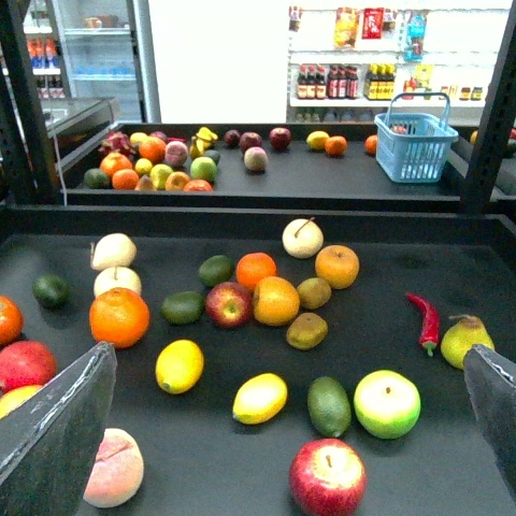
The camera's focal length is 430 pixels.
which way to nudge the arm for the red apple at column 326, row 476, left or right Right.
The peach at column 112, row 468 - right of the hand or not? No.
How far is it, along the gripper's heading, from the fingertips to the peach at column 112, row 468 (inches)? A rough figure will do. About 8 in.
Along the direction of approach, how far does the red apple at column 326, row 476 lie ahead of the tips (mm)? About 203 mm.
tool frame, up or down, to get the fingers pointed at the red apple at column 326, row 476 Down.
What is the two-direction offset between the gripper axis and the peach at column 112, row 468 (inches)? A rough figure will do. 6 in left; 14 in down.
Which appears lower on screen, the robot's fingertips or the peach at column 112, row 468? The peach at column 112, row 468.
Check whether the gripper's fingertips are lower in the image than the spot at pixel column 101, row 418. No.
